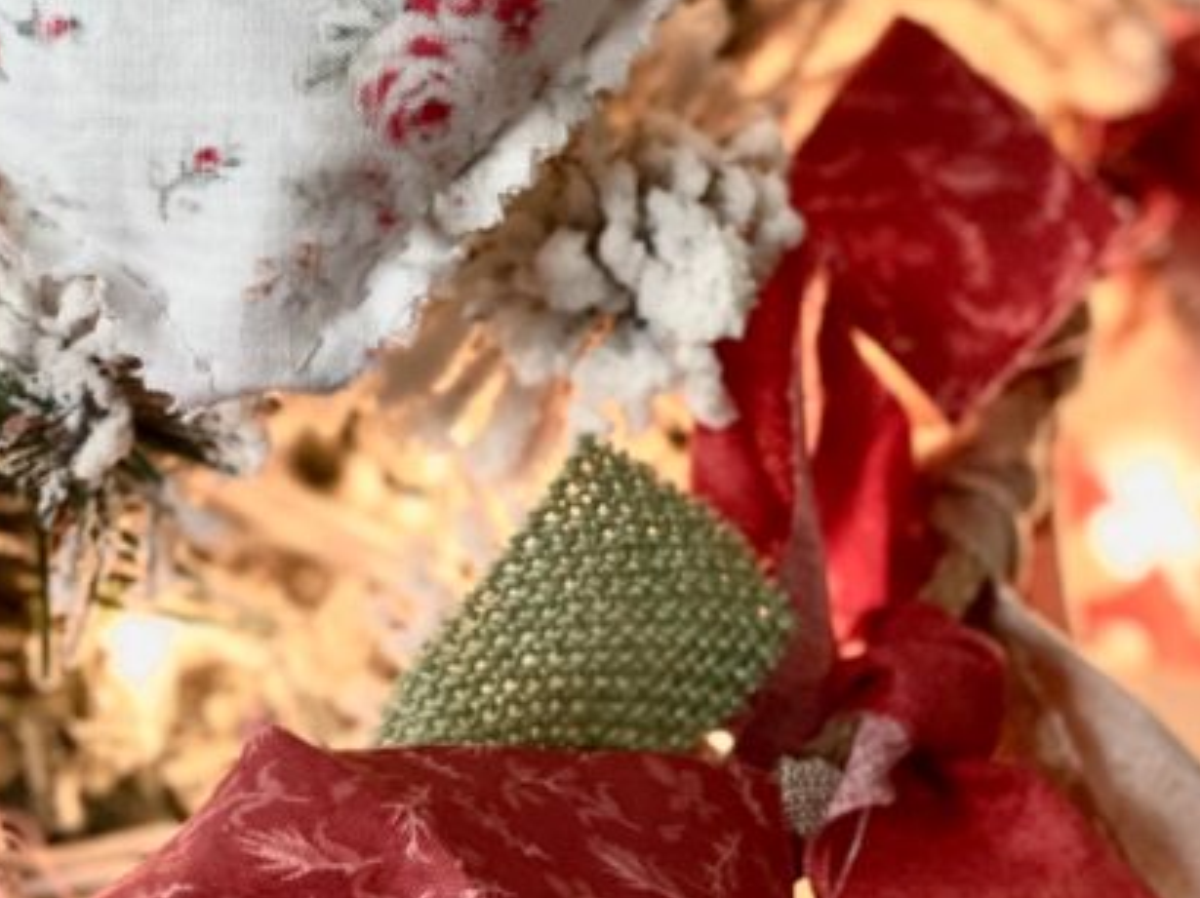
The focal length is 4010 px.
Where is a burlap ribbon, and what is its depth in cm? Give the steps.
Location: (598, 624)
Edge pixels: (381, 726), (756, 560)
Size in pixels = sqrt((756 - 381)^2 + (726 - 560)^2) = 410 px
Actual size: about 4.0 cm
Depth = focal length * actual size / size in pixels = 4010 * 4.0 / 410 = 39.1 cm
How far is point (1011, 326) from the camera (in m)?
0.429
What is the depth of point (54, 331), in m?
0.401
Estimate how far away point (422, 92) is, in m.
0.374
